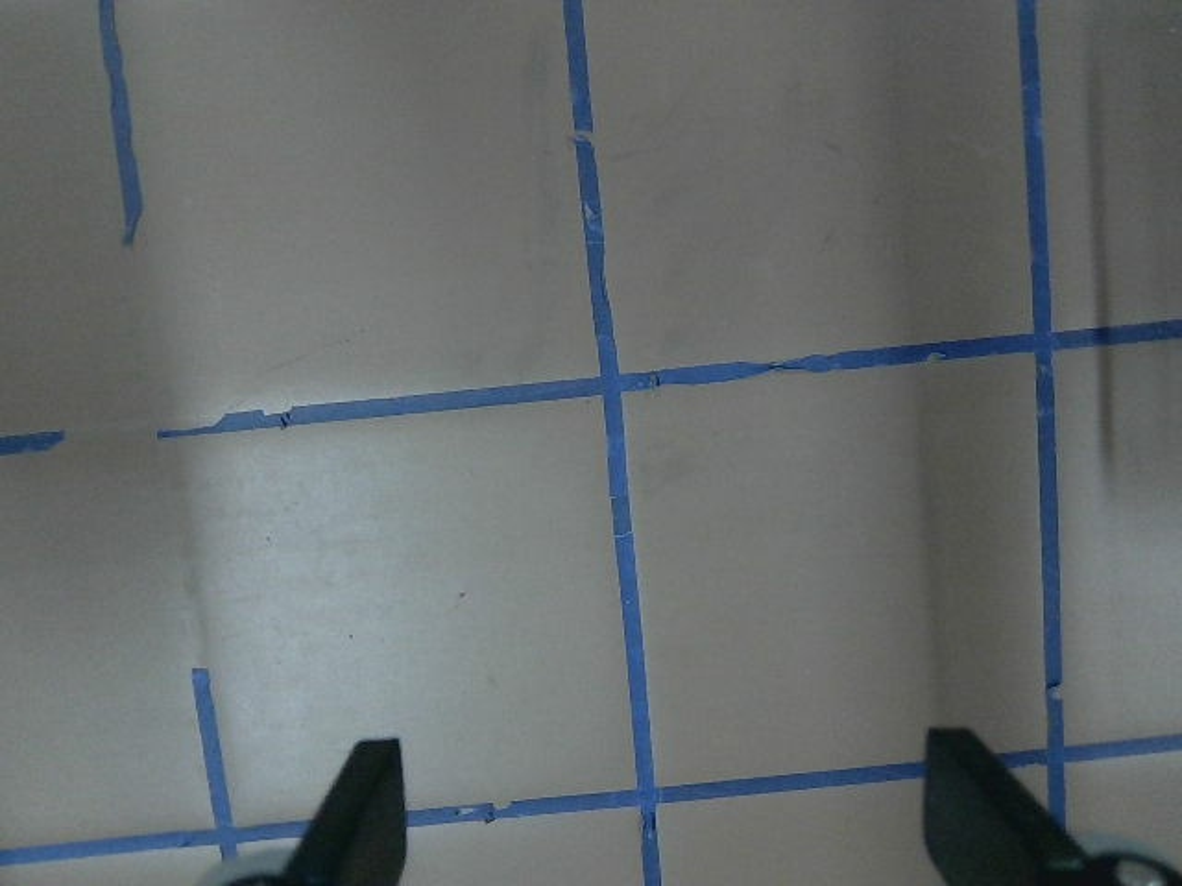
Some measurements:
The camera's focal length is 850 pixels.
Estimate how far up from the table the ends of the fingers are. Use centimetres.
31.6 centimetres
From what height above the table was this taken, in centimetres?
46.7 centimetres
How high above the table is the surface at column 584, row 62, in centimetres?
0.0 centimetres
